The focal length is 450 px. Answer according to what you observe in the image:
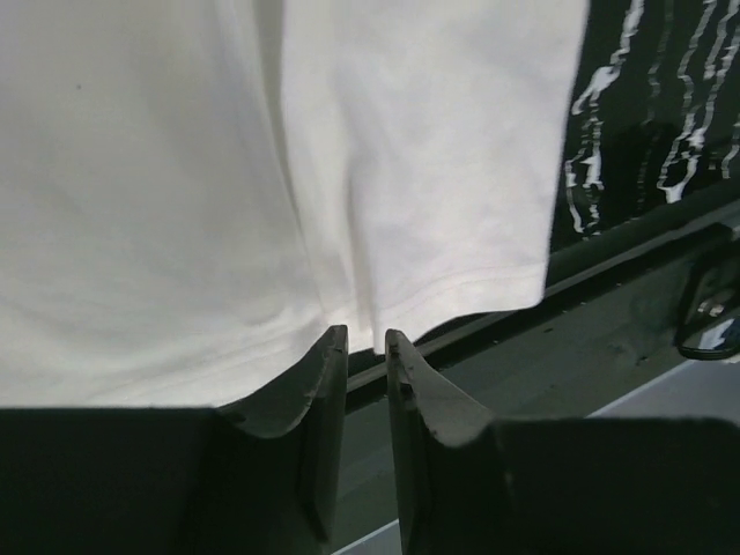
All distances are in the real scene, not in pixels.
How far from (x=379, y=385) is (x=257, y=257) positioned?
0.102 m

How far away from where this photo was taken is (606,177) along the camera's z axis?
208 mm

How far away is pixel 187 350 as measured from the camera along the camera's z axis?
16.6 centimetres

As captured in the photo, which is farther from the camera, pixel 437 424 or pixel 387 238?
pixel 387 238

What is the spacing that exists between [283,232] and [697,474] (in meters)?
0.139

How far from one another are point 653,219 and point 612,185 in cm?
5.1

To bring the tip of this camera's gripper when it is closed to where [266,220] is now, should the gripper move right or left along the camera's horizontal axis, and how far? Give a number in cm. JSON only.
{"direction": "left", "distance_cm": 3.3}

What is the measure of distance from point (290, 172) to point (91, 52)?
0.059 meters

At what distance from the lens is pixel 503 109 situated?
162 mm

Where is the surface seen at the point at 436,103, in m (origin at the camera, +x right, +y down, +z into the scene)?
(0.022, -0.059, 0.150)

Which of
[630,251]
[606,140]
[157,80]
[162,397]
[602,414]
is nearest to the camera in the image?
[157,80]

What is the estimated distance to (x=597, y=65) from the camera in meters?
0.173

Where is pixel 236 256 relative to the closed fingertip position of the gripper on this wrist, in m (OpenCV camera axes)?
(-0.044, -0.028, 0.004)

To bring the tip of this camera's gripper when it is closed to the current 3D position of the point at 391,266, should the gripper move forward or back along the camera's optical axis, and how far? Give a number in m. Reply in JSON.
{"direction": "forward", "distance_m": 0.026}

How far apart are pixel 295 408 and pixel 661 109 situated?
0.691 feet

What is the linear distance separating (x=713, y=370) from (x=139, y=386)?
43.7 cm

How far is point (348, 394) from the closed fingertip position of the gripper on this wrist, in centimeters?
8.3

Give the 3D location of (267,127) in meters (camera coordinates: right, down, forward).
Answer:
(-0.031, -0.046, 0.135)

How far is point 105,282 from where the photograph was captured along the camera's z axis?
140 millimetres

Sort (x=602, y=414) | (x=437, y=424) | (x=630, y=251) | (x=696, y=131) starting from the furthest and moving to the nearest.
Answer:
(x=602, y=414) > (x=630, y=251) > (x=696, y=131) > (x=437, y=424)

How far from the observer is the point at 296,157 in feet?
0.462

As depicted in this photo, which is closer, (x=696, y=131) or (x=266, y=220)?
(x=266, y=220)

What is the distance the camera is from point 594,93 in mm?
180

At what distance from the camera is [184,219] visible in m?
0.140

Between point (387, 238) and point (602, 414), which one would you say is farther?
point (602, 414)

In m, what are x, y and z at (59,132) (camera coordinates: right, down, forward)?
(-0.081, -0.039, 0.116)

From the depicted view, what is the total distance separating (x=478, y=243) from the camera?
188mm
